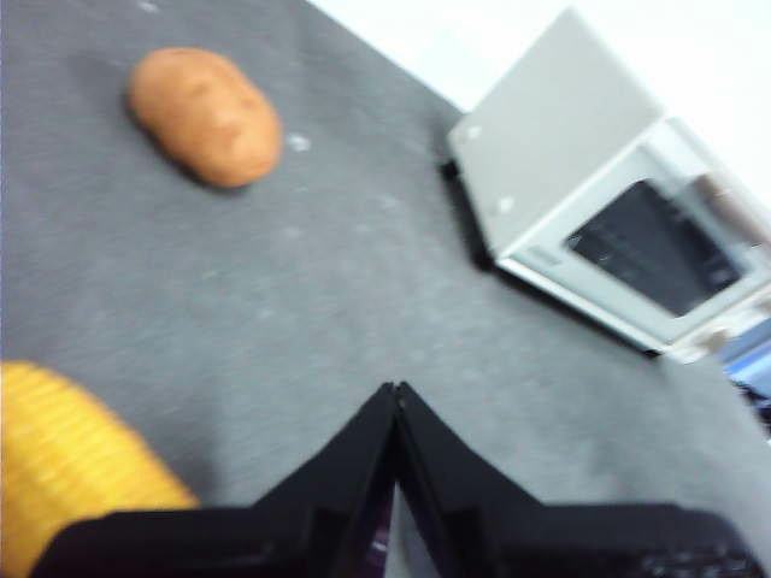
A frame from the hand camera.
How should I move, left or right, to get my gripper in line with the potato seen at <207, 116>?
Left.
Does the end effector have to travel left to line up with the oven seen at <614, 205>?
Nope.
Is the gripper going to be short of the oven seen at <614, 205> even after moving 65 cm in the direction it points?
Nope.
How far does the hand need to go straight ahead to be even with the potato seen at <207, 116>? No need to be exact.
21 cm.
